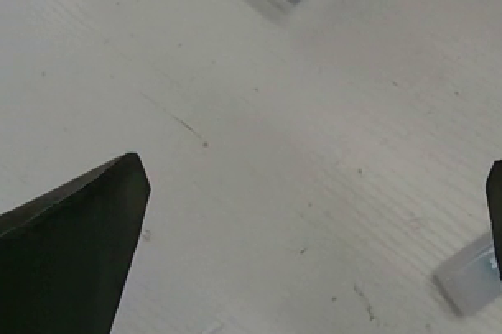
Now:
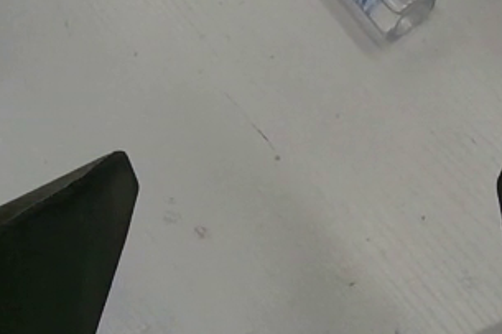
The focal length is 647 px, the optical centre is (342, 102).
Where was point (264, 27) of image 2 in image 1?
[165, 17]
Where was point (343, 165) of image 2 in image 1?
[271, 137]
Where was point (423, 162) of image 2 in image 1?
[350, 116]
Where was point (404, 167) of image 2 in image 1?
[331, 125]
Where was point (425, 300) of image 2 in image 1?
[377, 250]
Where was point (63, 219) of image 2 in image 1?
on the gripper
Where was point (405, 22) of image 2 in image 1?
out of view
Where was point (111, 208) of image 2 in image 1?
on the gripper
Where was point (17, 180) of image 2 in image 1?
out of view
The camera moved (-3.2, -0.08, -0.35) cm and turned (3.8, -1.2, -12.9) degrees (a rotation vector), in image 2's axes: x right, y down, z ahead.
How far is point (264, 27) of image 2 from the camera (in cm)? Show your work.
Match in image 1: (165, 17)
Lens distortion: small
Without the rotation = (165, 17) rotated by (-3.8, 1.2, 12.9) degrees = (199, 25)
Shift in x = 199 - 264 = -65 px
Pixels from centre = 199 - 342 = -143 px
Depth = (focal length * move right - pixels from centre * move ahead) / shift = (647 * (-3.2) - (-143) * (-0.35)) / (-65) = (-2070.4 - 50.05) / (-65) = -2120.45 / (-65) = 32.6 cm
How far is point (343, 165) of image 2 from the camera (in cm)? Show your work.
Match in image 1: (271, 137)
Lens distortion: small
Without the rotation = (271, 137) rotated by (-3.8, 1.2, 12.9) degrees = (273, 164)
Shift in x = 273 - 343 = -70 px
Pixels from centre = 273 - 342 = -69 px
Depth = (focal length * move right - pixels from centre * move ahead) / shift = (647 * (-3.2) - (-69) * (-0.35)) / (-70) = (-2070.4 - 24.15) / (-70) = -2094.55 / (-70) = 29.9 cm
